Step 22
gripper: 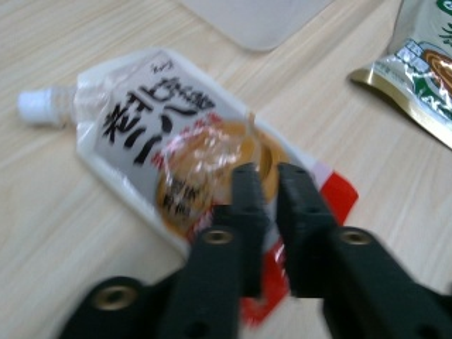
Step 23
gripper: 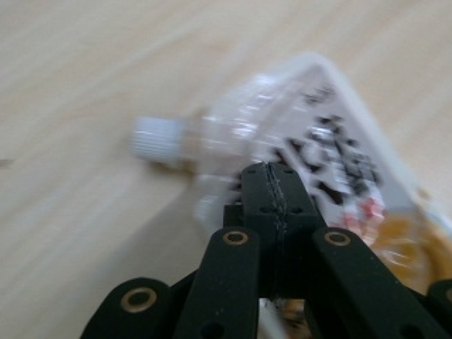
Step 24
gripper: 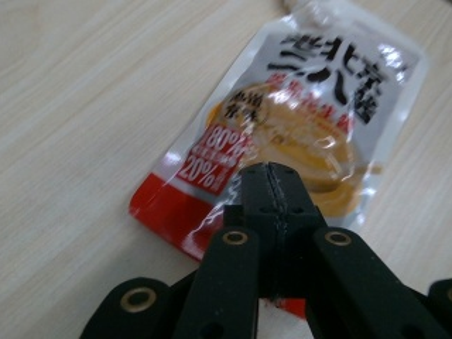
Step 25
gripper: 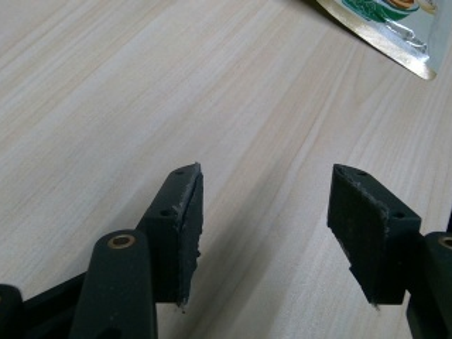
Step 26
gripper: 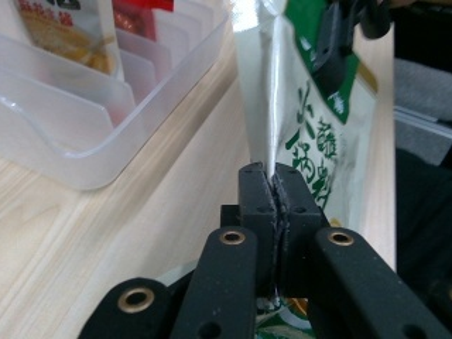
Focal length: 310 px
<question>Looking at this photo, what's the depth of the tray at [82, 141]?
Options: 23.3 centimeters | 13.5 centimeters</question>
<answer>23.3 centimeters</answer>
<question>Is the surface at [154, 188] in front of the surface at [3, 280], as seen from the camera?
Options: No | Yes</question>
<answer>No</answer>
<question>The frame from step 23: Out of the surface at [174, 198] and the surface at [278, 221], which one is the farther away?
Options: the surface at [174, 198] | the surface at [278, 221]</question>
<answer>the surface at [174, 198]</answer>
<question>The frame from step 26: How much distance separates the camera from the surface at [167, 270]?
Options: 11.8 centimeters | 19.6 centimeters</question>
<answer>19.6 centimeters</answer>
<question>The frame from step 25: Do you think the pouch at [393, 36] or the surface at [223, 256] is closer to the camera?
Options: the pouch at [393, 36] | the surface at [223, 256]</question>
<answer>the surface at [223, 256]</answer>
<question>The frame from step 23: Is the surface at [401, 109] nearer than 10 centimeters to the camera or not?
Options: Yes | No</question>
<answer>No</answer>
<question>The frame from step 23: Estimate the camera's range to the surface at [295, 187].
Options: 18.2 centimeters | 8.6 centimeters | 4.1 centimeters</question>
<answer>8.6 centimeters</answer>
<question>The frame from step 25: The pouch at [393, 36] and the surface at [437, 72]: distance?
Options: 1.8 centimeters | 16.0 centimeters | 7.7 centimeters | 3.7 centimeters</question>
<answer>3.7 centimeters</answer>
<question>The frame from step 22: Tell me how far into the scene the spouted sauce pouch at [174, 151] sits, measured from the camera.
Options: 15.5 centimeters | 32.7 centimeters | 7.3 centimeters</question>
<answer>15.5 centimeters</answer>
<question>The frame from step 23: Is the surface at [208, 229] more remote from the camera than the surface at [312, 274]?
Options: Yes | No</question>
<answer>Yes</answer>
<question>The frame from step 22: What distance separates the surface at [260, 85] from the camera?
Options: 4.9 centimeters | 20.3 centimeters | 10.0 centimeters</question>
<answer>20.3 centimeters</answer>
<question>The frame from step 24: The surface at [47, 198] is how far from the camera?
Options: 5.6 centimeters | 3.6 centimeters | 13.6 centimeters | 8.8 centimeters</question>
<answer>13.6 centimeters</answer>
